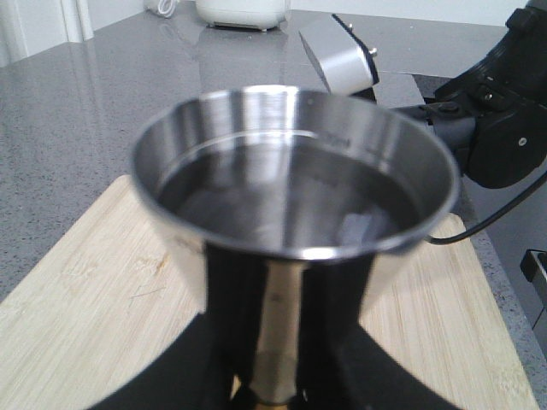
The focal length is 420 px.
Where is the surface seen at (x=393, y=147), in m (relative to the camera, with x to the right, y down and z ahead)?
(0.022, -0.007, 0.076)

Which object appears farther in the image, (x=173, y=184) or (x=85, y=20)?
(x=85, y=20)

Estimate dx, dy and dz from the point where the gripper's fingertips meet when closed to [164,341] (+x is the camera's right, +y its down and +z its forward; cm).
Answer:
(-5.6, 4.6, 10.4)

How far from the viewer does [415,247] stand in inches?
2.20

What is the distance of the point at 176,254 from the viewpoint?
0.055 meters

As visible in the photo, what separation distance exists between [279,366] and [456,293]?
225 mm

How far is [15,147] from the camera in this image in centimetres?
42.6

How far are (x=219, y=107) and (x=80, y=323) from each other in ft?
0.640

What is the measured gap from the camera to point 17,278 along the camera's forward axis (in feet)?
0.902

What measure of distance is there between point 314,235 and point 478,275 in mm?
228

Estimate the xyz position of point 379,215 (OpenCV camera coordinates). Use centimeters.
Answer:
(2.0, 0.5, 8.2)

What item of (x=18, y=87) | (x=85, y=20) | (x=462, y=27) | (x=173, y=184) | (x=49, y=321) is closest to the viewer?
(x=173, y=184)

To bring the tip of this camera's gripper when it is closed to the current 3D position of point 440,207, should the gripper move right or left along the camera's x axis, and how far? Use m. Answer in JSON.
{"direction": "right", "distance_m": 0.025}

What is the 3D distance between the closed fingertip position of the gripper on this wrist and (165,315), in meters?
0.137

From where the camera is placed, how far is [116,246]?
280mm

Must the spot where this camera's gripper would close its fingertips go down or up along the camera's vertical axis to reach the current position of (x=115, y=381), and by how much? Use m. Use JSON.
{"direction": "down", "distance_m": 0.058}

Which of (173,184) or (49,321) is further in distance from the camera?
(49,321)

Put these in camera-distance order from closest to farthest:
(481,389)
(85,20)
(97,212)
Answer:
(481,389) < (97,212) < (85,20)

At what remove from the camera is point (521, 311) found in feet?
0.894

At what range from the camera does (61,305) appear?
236 mm

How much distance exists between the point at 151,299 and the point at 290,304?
8.27 inches

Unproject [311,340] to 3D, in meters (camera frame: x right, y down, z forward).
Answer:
(0.005, 0.022, 0.062)

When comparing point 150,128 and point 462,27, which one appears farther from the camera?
point 462,27

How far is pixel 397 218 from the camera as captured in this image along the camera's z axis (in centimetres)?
7.7

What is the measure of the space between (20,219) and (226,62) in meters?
0.486

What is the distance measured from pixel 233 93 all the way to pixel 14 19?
0.740 meters

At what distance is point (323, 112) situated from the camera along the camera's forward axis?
0.268 ft
